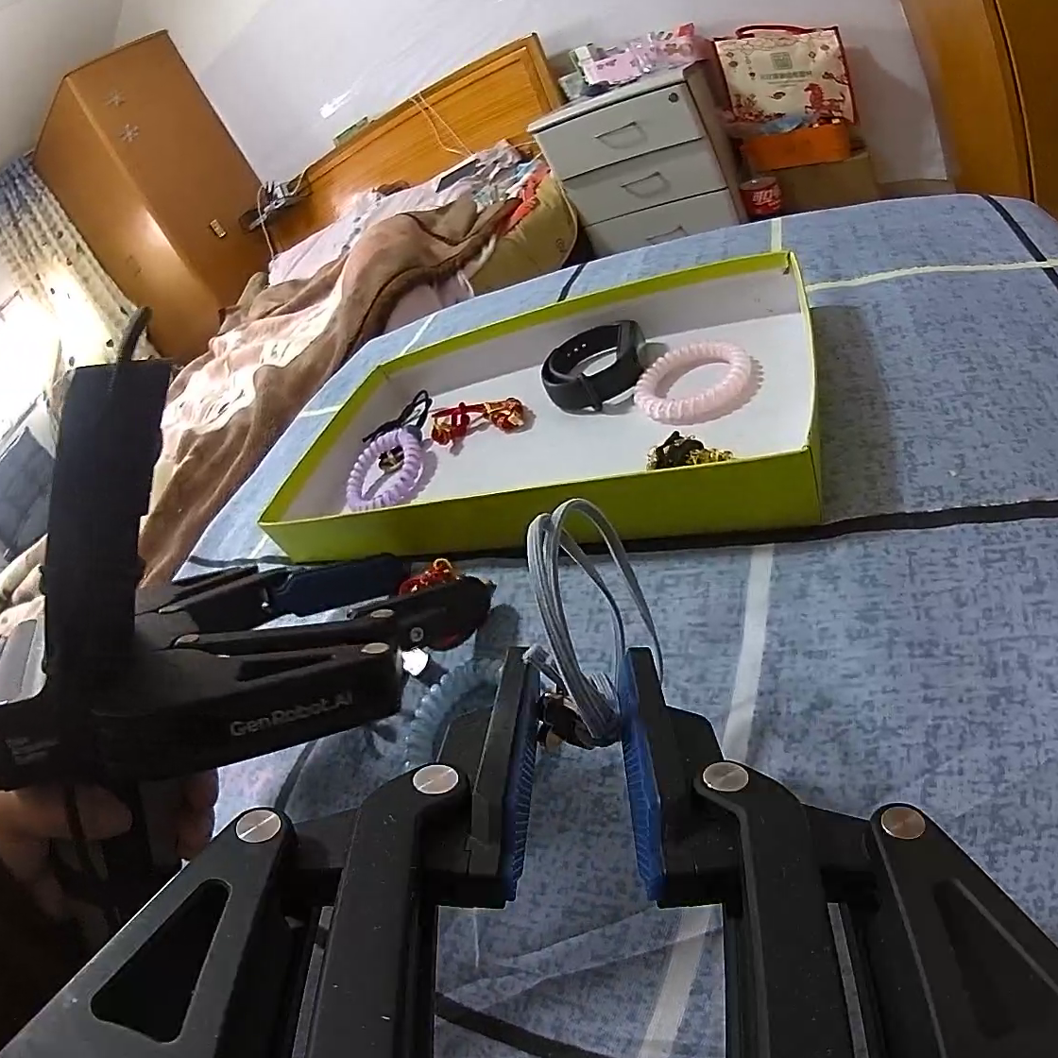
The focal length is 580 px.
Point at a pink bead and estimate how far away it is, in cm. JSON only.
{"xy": [716, 400], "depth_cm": 23.1}
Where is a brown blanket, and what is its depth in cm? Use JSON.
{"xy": [270, 370], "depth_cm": 86.0}
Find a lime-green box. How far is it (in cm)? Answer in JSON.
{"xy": [474, 503], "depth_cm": 21.1}
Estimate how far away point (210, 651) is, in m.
0.139
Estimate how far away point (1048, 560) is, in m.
0.126
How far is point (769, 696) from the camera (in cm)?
14.7
